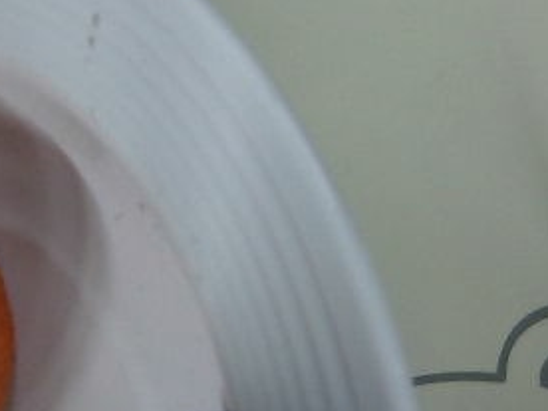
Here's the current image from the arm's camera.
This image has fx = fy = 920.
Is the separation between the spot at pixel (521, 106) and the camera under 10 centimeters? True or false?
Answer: False.
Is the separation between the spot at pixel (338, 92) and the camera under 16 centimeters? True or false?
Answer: False.
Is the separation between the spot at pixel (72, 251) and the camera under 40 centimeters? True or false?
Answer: True.
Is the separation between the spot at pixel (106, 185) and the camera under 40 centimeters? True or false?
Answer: True.
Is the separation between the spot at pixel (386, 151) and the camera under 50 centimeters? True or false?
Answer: True.
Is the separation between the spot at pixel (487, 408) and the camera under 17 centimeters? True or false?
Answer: False.
